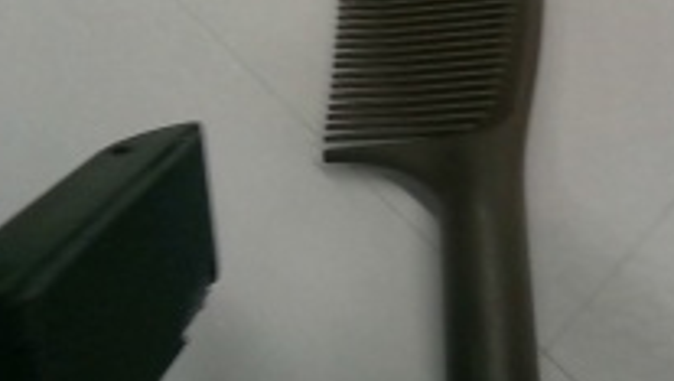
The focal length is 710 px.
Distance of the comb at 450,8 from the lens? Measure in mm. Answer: 170mm, roughly.
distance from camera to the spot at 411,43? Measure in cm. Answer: Somewhere near 17.1cm.
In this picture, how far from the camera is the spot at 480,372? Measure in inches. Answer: Looks like 5.7in.
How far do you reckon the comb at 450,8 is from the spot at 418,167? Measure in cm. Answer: About 4.2cm apart.
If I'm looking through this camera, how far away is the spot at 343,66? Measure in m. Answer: 0.176m, roughly.
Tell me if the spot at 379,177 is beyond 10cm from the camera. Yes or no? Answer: yes
